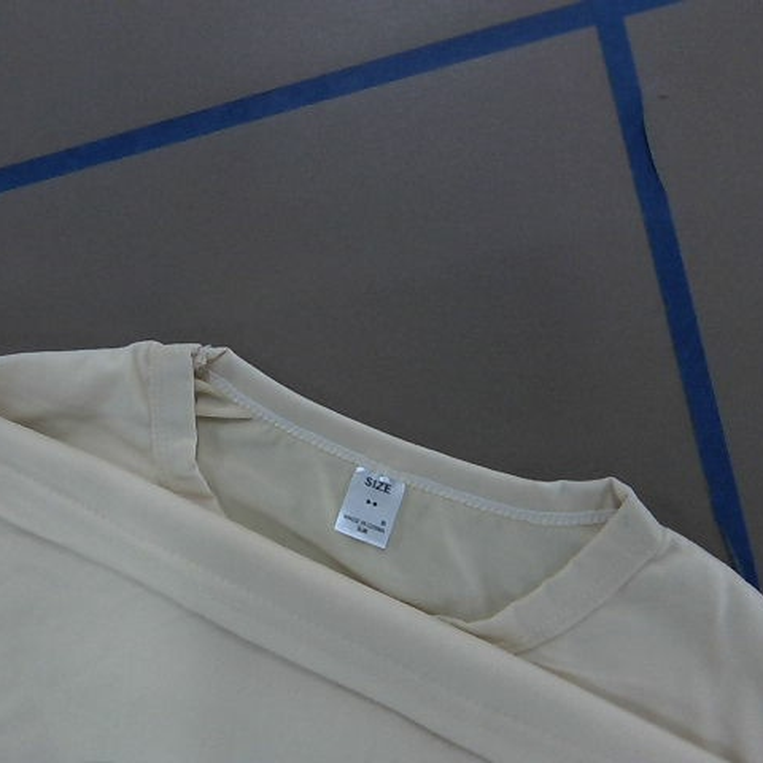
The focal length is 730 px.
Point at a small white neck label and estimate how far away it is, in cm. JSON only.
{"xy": [372, 499], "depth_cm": 28.2}
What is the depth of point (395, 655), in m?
0.275
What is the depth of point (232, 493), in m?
0.290
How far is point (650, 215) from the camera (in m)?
0.270
